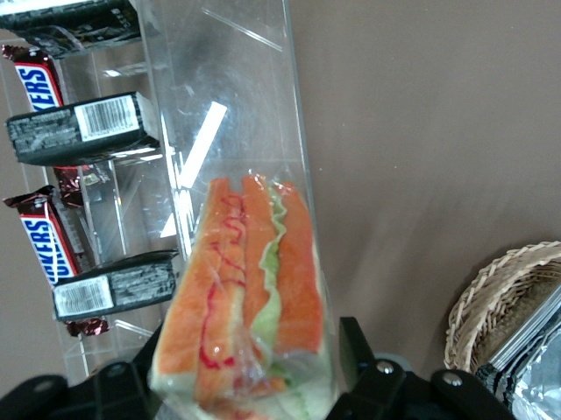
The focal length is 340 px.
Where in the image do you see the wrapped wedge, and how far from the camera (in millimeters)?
(244, 297), 101 millimeters

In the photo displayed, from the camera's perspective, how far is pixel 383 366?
10.1cm

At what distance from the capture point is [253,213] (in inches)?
5.75

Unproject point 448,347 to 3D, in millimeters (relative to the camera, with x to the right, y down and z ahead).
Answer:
(163, 137, 334)

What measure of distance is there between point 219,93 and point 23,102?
0.190 m

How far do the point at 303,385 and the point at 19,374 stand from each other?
39.9cm

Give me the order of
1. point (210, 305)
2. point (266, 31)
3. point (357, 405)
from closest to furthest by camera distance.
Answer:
point (357, 405) → point (210, 305) → point (266, 31)

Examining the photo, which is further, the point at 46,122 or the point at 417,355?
the point at 417,355

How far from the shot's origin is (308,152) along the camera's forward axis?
32.8cm

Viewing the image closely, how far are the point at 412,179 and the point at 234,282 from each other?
27.3cm

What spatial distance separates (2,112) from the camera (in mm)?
316

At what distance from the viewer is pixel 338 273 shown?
343 millimetres

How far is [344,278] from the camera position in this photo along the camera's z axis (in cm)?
34.4

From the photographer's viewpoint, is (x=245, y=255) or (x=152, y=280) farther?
(x=152, y=280)

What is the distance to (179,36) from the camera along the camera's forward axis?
0.893 ft

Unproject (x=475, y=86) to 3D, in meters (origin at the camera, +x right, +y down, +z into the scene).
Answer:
(0.186, -0.121, 0.325)

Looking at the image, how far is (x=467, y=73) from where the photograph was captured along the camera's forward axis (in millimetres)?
324

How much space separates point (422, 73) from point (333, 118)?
96mm
